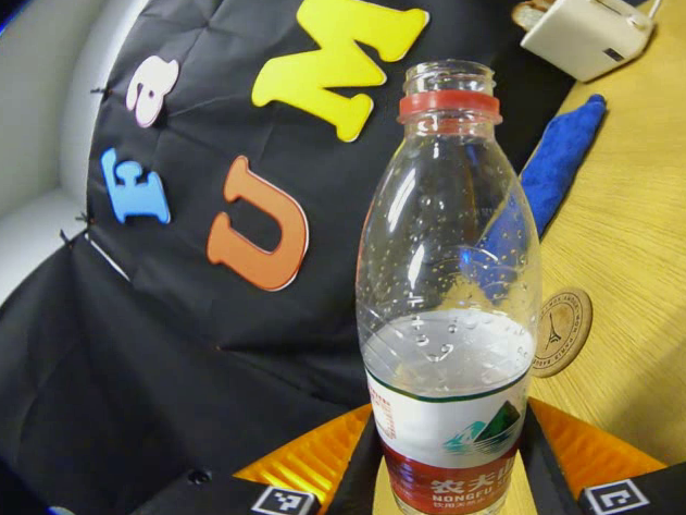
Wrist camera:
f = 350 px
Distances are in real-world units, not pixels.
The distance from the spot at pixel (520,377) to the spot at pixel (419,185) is 69mm.
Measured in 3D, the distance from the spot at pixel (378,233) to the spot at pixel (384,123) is 629mm.
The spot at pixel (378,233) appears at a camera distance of 95mm.
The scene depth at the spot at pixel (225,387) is 846mm.
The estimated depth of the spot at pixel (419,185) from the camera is 88mm.
